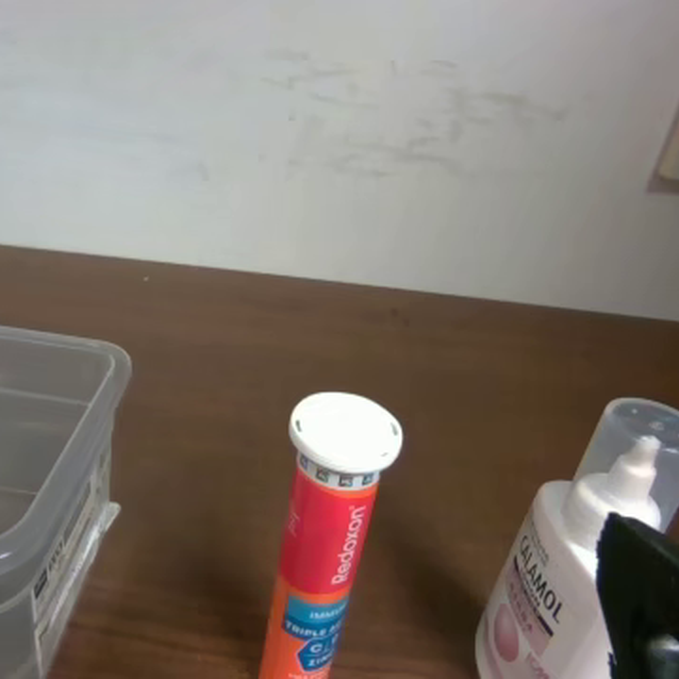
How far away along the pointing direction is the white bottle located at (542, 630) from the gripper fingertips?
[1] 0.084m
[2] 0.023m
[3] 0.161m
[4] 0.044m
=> [1] 0.084m
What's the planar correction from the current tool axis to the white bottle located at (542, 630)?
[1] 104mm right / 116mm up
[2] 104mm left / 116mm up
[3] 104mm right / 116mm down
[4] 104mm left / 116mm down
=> [3] 104mm right / 116mm down
